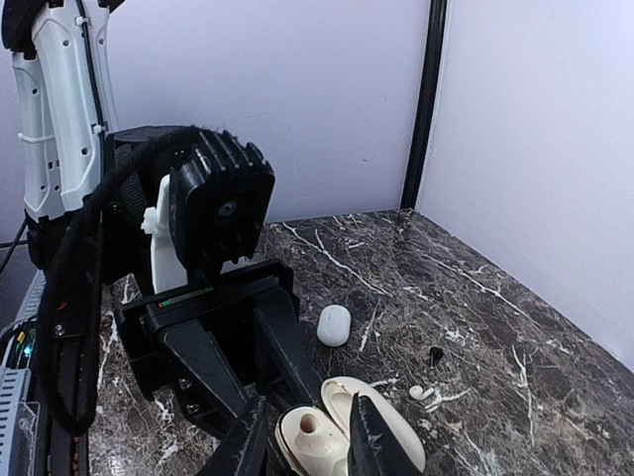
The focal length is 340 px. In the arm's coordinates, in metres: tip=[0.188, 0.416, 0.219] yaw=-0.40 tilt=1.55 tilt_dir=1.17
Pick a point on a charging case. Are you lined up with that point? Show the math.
Charging case: at (313, 438)
Where the gripper would land if lowered straight down: (300, 451)
Gap right in the picture ~ 0.004 m
Gap up in the picture ~ 0.005 m
Picture right, in the arm's axes = (cos(yaw), sin(yaw)) = (cos(-0.40), sin(-0.40)) = (0.921, -0.389)
Picture up, in the arm's axes = (-sin(yaw), cos(yaw)) = (0.389, 0.921)
Move = gap right * picture right + gap up * picture up = 0.004 * (0.921, -0.389) + 0.005 * (0.389, 0.921) = (0.006, 0.003) m
Target = tip + move = (0.188, 0.416) + (0.006, 0.003) = (0.194, 0.419) m
Length of the move = sqrt(0.006**2 + 0.003**2) = 0.007 m
Lined up (within 0.02 m)? 0.007 < 0.02, so yes
